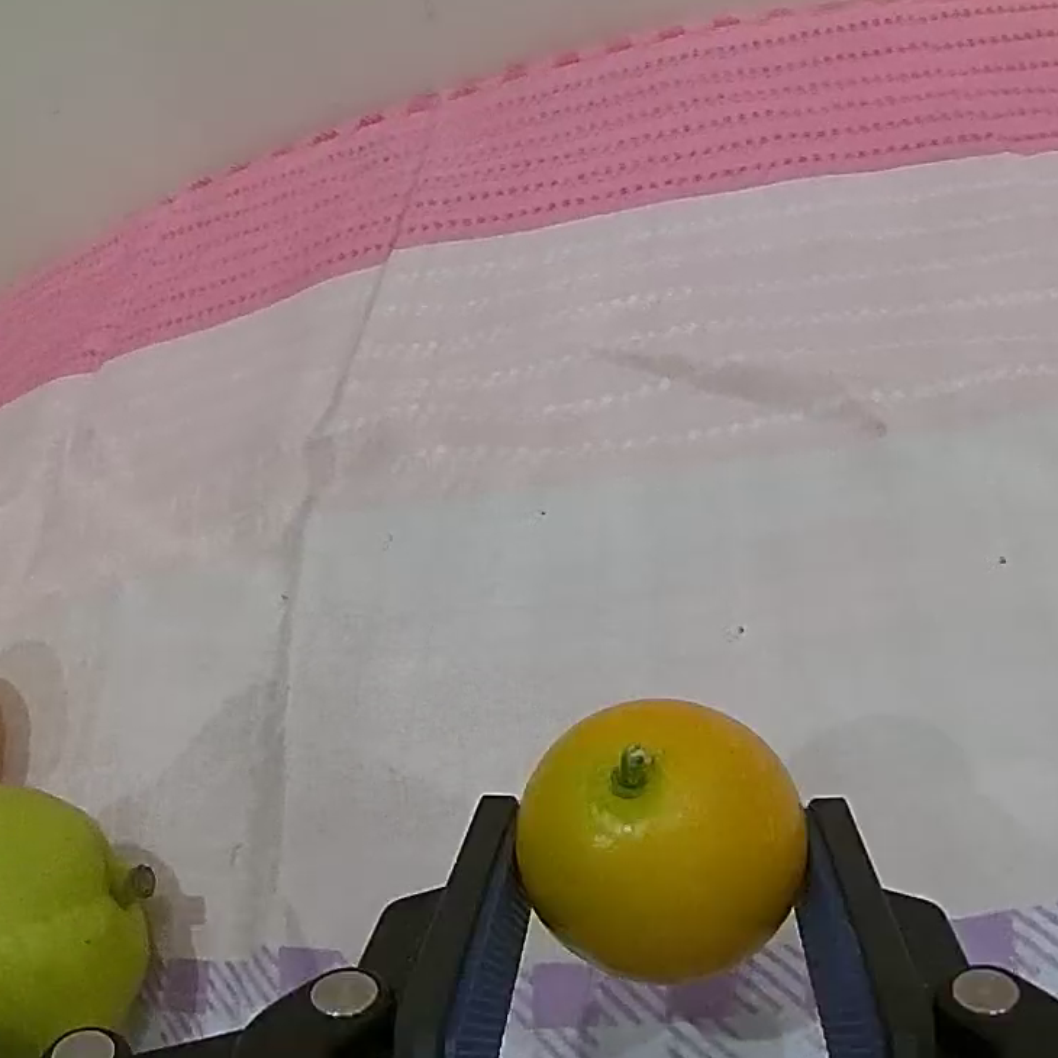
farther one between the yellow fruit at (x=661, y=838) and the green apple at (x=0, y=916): green apple
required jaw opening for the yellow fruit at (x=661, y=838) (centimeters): 3.4
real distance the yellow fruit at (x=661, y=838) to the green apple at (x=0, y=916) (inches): 5.7
